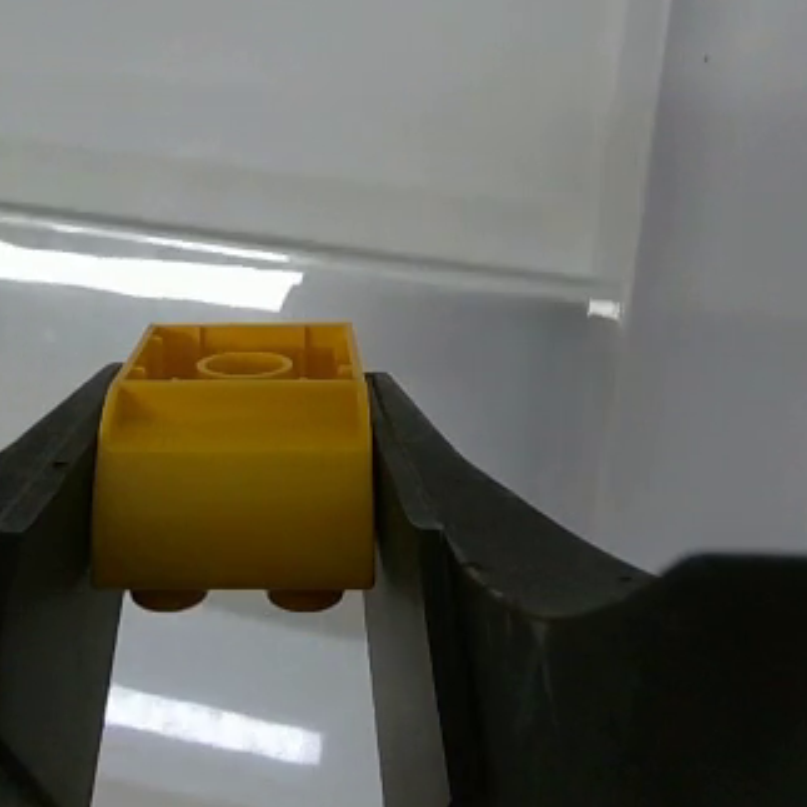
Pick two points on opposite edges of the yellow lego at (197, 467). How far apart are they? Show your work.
Physical span ≈ 3.1 cm
Endpoints: (98, 467), (371, 467)
Span in pixels = 371 - 98 = 273 px
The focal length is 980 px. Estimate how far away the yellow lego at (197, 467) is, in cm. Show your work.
Depth = focal length × physical span / span in pixels = 980 × 3.1 / 273 = 11.1 cm
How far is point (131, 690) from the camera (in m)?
0.248
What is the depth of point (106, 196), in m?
0.245
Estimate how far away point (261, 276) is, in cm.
24.1
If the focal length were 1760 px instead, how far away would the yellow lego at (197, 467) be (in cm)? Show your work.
Depth = focal length × physical span / span in pixels = 1760 × 3.1 / 273 = 20.0 cm
